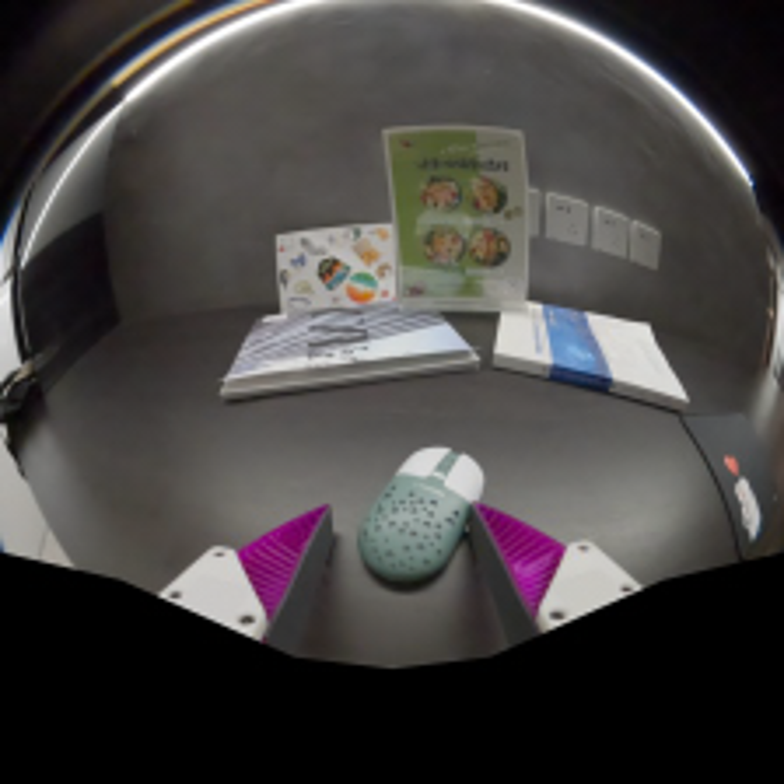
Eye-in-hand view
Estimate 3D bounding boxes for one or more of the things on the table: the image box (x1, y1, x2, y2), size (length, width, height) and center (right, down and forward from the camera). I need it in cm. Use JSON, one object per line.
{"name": "green computer mouse", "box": [360, 448, 483, 584], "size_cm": [8.8, 5.0, 4.4], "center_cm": [1.9, 7.8, 17.3]}

